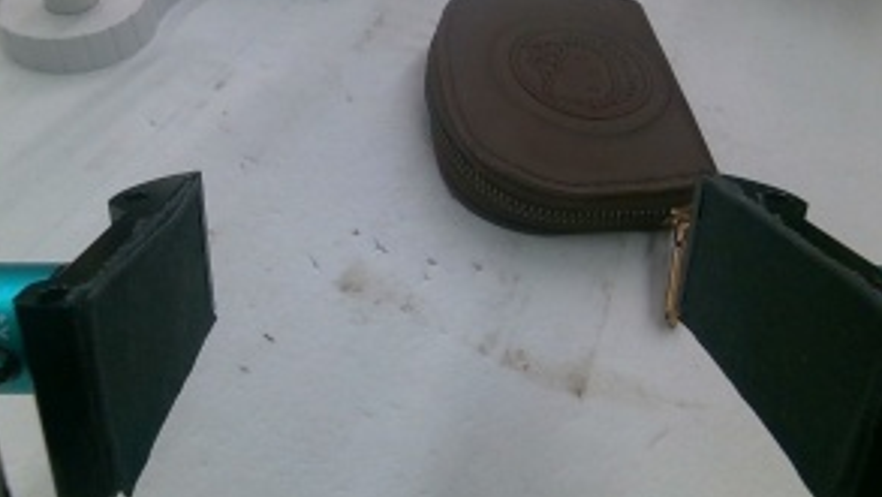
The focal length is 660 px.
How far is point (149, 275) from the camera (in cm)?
8.3
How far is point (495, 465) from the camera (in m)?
0.162
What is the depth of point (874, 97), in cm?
27.1
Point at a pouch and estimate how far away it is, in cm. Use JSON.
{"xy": [567, 137], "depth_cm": 20.2}
